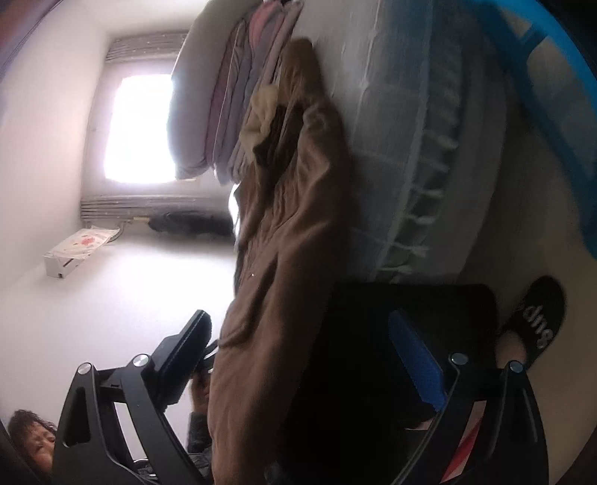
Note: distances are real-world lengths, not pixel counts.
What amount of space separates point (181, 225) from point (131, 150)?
1222mm

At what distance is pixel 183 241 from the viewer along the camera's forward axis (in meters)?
2.541

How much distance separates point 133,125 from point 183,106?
220.4cm

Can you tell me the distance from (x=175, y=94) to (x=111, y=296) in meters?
1.606

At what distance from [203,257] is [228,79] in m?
1.960

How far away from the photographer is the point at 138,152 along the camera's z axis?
2137 millimetres

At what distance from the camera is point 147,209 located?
2.415 m

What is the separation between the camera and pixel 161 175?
2368 millimetres

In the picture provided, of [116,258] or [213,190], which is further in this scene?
[213,190]

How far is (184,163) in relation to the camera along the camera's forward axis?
3.074 ft

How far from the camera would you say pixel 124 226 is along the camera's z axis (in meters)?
2.366

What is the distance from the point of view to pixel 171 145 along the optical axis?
872mm

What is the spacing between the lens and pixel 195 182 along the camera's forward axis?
2.572 m

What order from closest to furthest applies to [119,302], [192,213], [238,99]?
[238,99], [119,302], [192,213]

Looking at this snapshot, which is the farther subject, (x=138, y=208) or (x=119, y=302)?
(x=138, y=208)

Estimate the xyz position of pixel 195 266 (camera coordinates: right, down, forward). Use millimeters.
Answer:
(-1041, 160, 2166)

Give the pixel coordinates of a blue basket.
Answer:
[541,75]

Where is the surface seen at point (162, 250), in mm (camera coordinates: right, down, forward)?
(-1532, -3, 2279)
